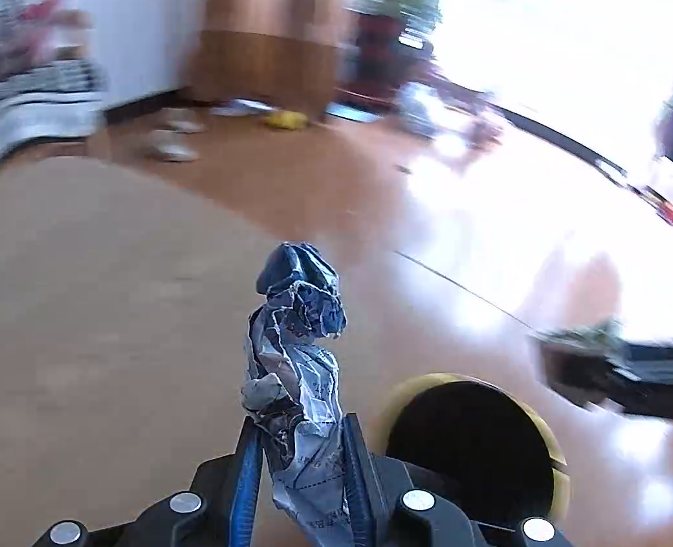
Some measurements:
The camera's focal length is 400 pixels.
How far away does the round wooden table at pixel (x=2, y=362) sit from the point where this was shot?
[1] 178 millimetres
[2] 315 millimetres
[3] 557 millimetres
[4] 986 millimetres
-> 1
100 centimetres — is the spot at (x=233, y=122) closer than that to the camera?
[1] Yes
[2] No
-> 2
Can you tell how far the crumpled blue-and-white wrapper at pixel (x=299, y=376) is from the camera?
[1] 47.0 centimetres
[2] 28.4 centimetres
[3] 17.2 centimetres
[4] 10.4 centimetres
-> 4
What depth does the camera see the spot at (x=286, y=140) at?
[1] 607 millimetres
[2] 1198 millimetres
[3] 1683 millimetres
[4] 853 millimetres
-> 3
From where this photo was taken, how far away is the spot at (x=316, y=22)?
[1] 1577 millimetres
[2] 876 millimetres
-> 1
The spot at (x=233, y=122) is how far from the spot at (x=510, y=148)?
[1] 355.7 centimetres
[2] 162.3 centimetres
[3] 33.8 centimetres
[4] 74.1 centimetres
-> 2
